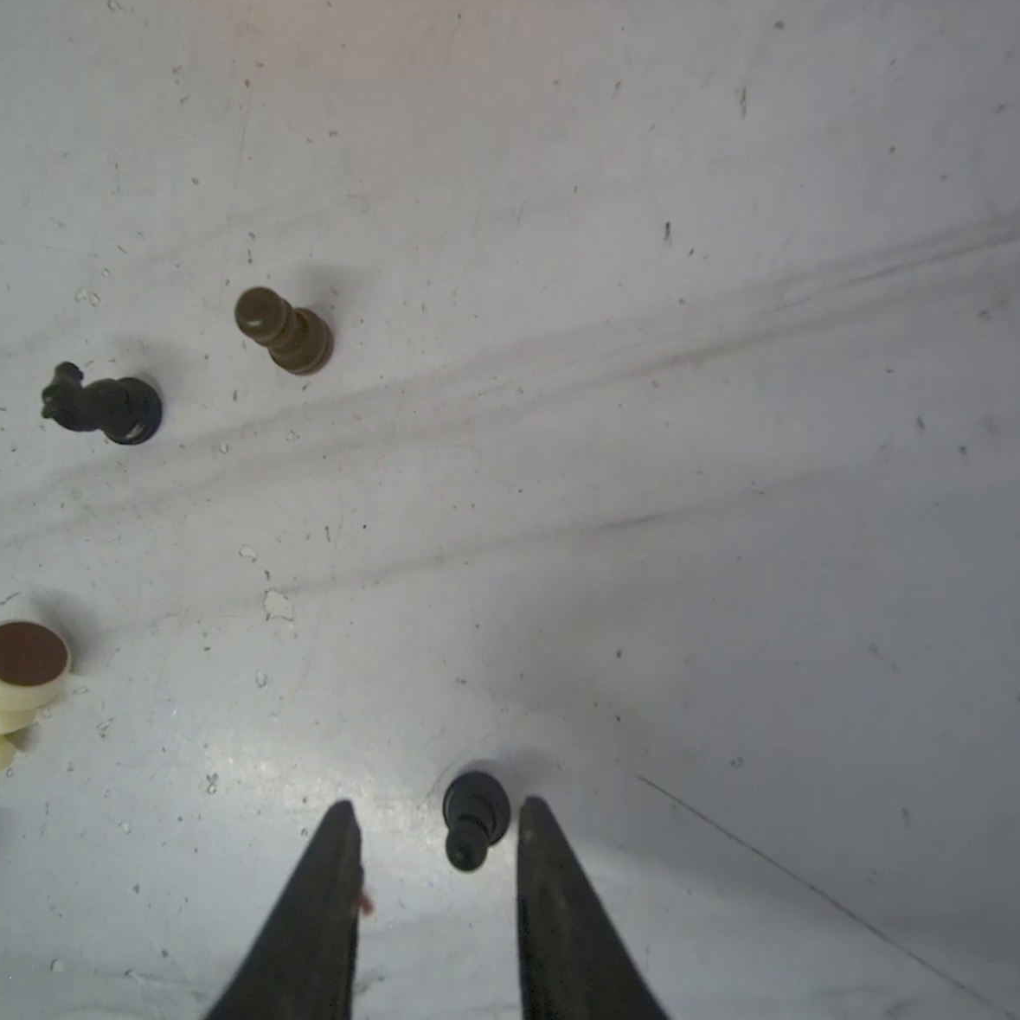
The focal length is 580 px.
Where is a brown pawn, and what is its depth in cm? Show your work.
Position in the image: (285, 330)
Endpoints: (246, 291), (324, 364)
Size in pixels = sqrt((324 - 246)^2 + (364 - 291)^2) = 107 px
Physical size: about 2.5 cm
Depth = focal length * physical size / size in pixels = 580 * 2.5 / 107 = 13.6 cm
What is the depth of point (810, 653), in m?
0.124
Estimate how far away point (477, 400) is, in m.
0.144
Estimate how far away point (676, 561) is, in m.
0.131
